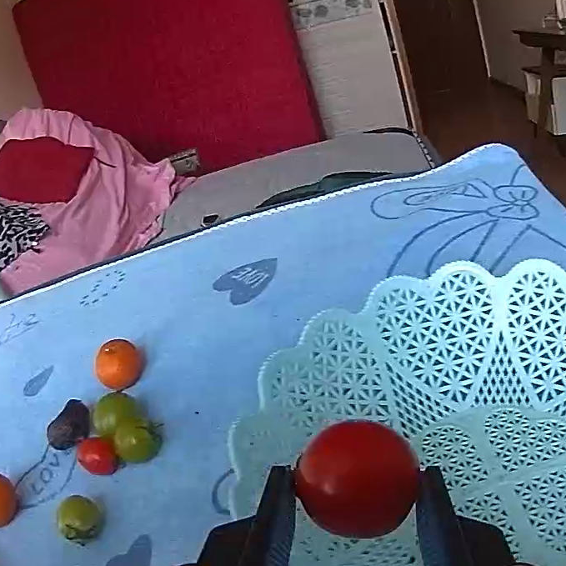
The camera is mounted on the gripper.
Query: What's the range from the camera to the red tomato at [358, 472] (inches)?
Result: 4.5
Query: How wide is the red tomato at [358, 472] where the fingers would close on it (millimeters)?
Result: 29
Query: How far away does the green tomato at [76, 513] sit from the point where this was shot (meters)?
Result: 0.256
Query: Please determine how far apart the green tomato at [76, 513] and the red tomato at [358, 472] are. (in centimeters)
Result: 22.4
